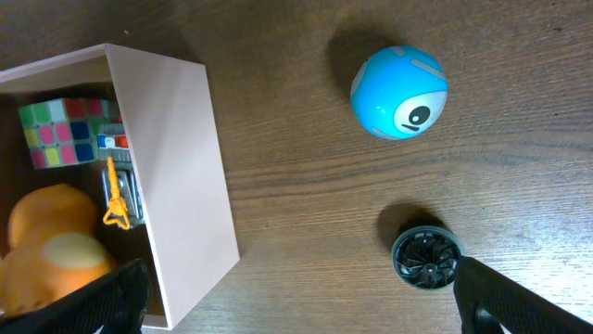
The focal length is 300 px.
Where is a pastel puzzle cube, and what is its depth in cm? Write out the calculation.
Position in the image: (62, 122)
Edge pixels: (66, 98), (77, 163)
Apparent size = √((77 - 66)² + (163 - 98)²) = 66 px
Physical size ≈ 5.5 cm
Depth = focal length × physical size / apparent size = 300 × 5.5 / 66 = 25.0 cm
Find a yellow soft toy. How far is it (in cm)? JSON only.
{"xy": [58, 259], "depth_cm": 22.0}
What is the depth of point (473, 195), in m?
0.227
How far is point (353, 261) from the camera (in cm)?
26.4
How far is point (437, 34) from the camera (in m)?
0.214
